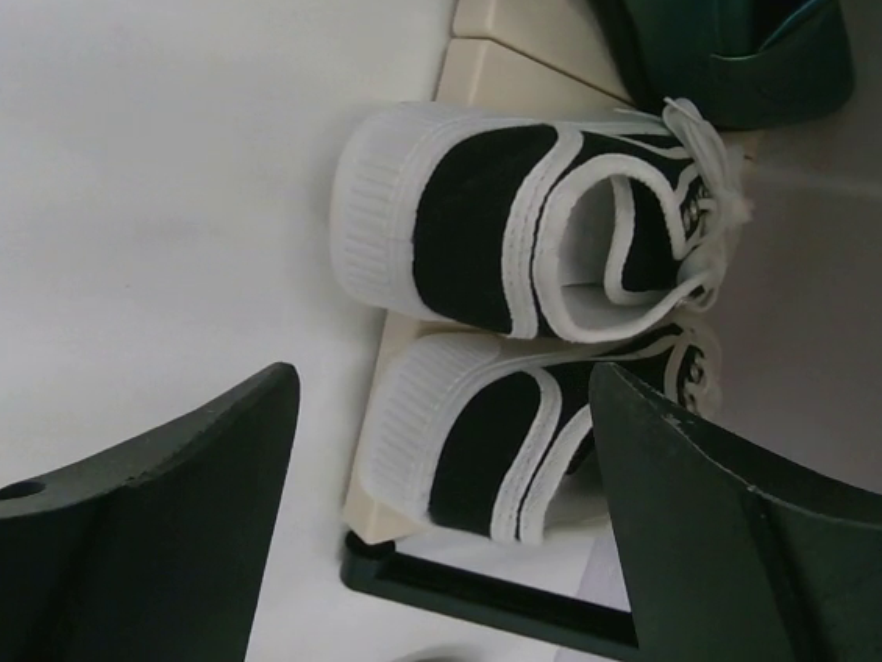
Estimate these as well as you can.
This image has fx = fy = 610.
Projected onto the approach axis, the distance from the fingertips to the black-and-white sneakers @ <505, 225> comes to 43 mm.
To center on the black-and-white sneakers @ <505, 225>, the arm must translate right.
